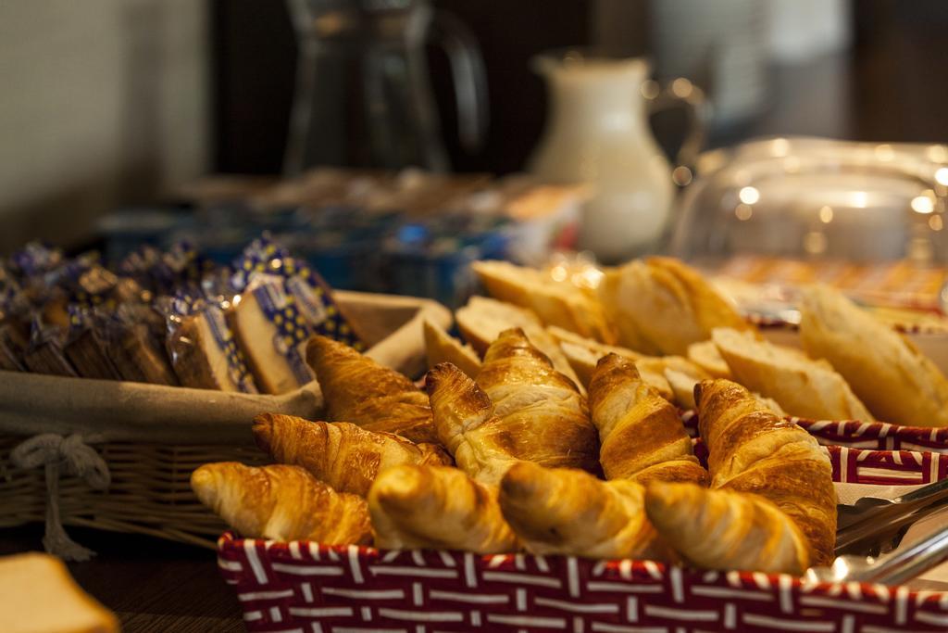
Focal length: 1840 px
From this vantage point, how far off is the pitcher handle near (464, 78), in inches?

I'd estimate 76.1 inches.

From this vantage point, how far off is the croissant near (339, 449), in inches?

I'd estimate 36.7 inches.

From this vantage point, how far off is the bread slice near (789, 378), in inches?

I'd estimate 42.5 inches.

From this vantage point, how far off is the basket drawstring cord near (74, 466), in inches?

I'd estimate 41.5 inches.

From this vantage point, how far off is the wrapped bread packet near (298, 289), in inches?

I'd estimate 46.1 inches.

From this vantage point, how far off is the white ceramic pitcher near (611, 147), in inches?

I'd estimate 71.8 inches.

